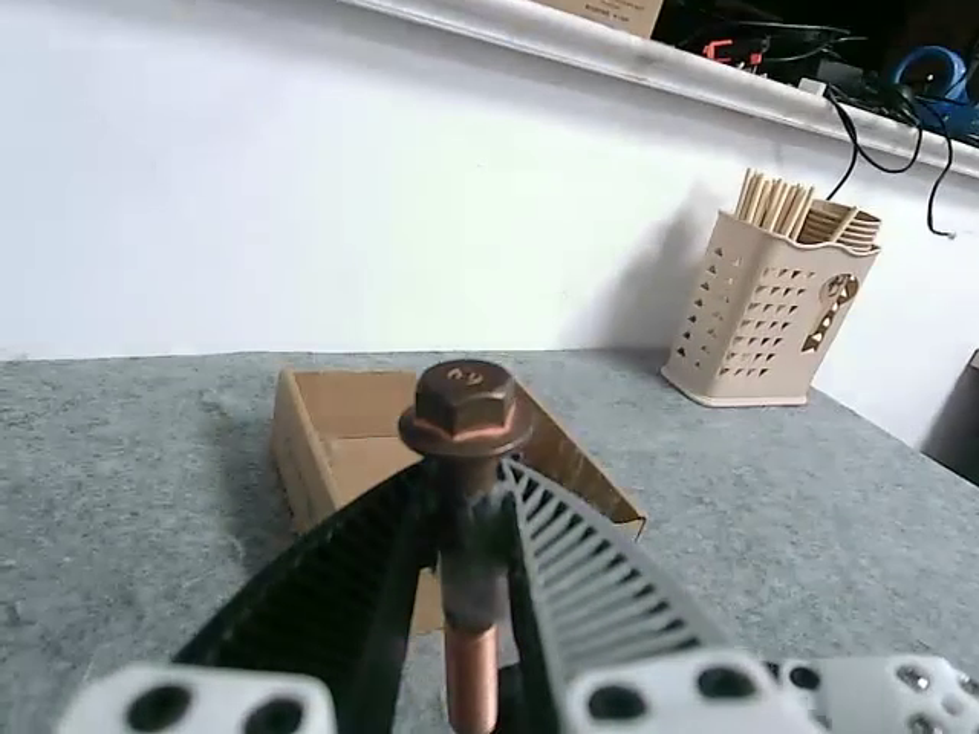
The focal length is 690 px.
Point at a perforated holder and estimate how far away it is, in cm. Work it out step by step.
Location: (773, 297)
Endpoints: (735, 406), (795, 242)
Span in the image = √((795 - 735)² + (406 - 242)²) = 175 px
Actual span ≈ 15.4 cm
Distance = focal length × actual span / span in the image = 690 × 15.4 / 175 = 60.7 cm
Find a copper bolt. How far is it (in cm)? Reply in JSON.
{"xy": [470, 650], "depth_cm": 12.6}
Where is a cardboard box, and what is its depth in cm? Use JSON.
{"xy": [338, 444], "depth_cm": 42.3}
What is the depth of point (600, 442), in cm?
51.0
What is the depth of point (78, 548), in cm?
30.9
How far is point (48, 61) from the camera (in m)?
0.367
